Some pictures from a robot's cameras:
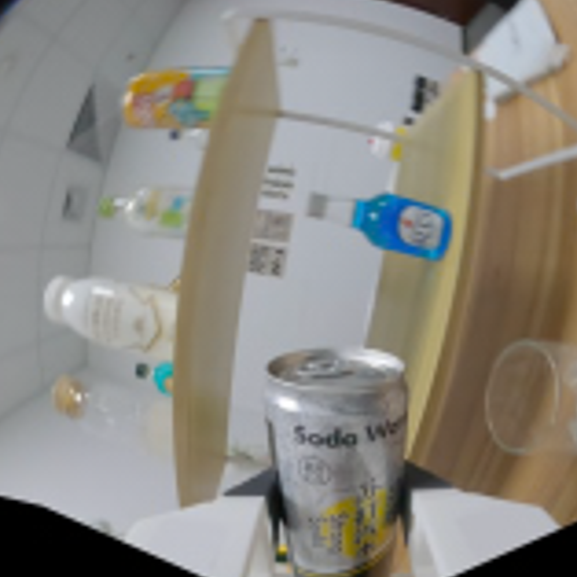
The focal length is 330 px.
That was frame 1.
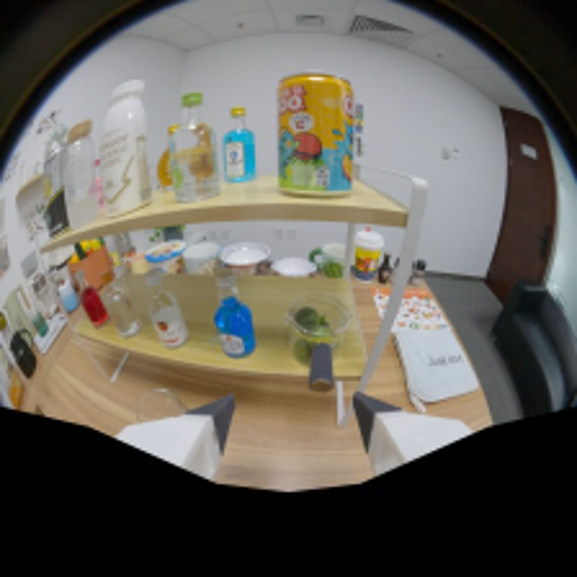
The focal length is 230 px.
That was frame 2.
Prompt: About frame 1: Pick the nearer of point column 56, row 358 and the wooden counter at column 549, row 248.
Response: the wooden counter at column 549, row 248

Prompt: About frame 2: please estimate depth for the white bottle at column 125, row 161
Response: approximately 13.0 cm

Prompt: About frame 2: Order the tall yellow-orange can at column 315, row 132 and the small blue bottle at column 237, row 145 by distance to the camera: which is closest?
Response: the tall yellow-orange can

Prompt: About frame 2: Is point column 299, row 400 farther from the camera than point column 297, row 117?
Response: yes

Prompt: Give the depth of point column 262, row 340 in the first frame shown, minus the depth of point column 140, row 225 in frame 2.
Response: 192.9 cm

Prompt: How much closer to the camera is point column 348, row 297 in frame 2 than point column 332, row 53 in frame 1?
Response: 154.0 cm

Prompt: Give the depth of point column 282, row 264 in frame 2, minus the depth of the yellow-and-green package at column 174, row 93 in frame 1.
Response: 48.2 cm

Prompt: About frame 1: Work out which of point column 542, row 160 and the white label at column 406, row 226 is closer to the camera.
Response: the white label at column 406, row 226

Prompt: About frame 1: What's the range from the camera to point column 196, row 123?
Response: approximately 21.3 cm

